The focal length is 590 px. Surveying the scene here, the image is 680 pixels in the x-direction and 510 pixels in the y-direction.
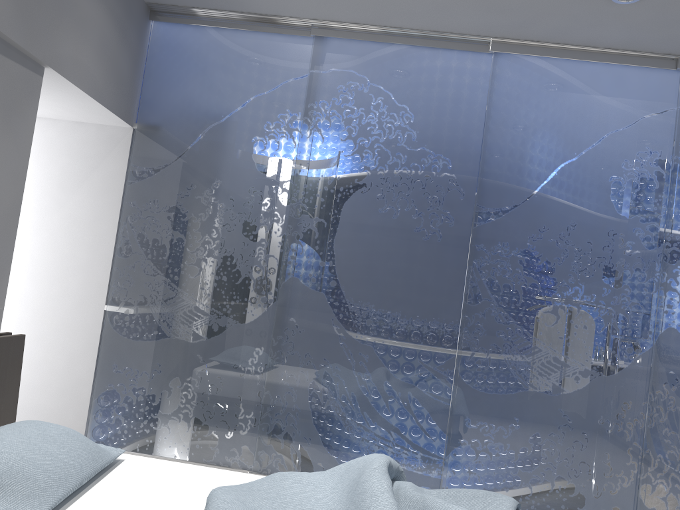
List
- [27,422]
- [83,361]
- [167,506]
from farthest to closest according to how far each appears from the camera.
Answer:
[83,361]
[27,422]
[167,506]

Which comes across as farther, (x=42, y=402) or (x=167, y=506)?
(x=42, y=402)

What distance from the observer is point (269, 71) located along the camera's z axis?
358 centimetres

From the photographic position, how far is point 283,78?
3.57 metres

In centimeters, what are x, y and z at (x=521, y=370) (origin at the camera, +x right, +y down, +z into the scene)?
(102, 65, 330)

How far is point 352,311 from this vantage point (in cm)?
342

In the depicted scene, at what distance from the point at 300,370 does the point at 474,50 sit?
2.13m

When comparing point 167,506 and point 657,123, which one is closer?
point 167,506

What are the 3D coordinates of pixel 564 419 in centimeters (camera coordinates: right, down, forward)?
(124, 91, 327)

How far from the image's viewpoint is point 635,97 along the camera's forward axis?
11.0 ft

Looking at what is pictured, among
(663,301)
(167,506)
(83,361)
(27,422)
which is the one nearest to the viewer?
(167,506)

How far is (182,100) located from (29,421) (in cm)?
219

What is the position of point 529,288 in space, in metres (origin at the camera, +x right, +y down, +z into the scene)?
(1.07, 0.19, 3.33)

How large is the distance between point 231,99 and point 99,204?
3.41ft

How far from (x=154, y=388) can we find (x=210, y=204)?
3.75 ft

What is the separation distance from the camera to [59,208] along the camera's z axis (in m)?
3.63

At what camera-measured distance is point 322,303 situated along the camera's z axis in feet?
11.3

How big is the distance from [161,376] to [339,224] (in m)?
1.39

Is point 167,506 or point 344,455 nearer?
point 167,506

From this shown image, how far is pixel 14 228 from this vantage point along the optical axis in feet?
8.58

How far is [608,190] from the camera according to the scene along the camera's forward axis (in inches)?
131

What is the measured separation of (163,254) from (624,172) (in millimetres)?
2721

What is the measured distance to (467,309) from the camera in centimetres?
335
